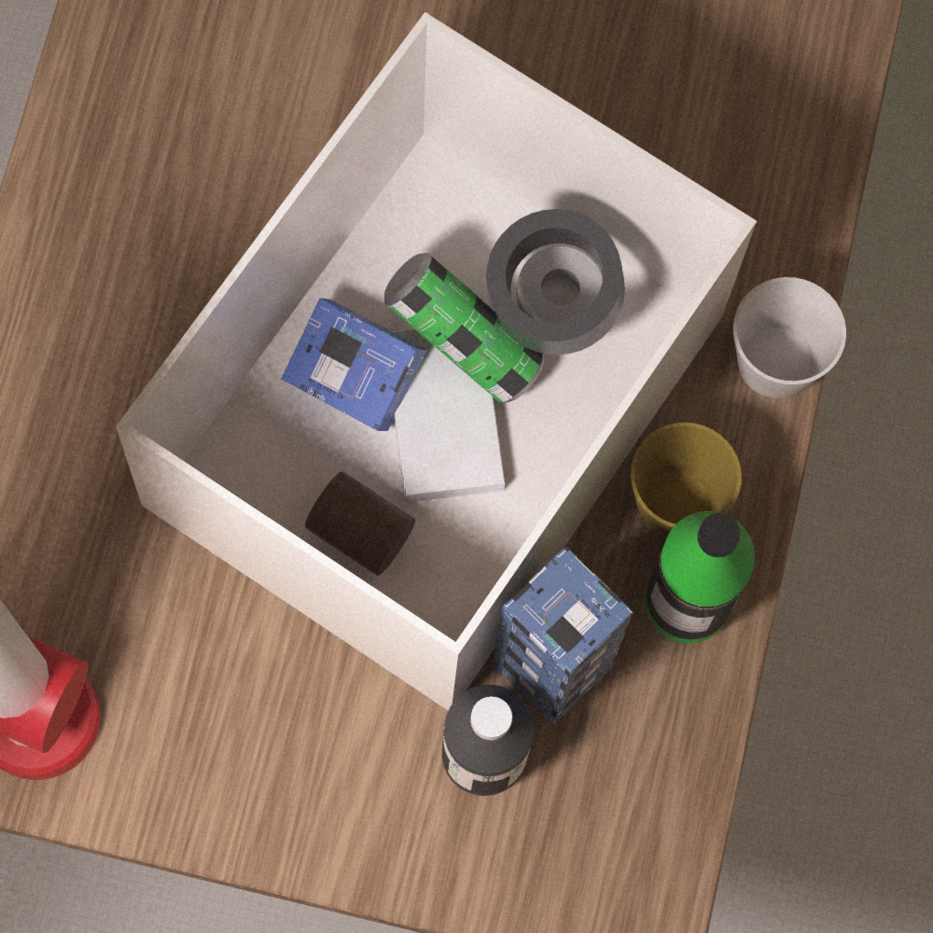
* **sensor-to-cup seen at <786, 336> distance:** 7.3 ft
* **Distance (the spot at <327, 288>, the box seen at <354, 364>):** 0.3 ft
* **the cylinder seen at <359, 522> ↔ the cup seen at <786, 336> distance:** 1.3 ft
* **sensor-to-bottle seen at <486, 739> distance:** 6.5 ft
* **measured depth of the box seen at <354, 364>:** 7.1 ft
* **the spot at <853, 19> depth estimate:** 7.6 ft
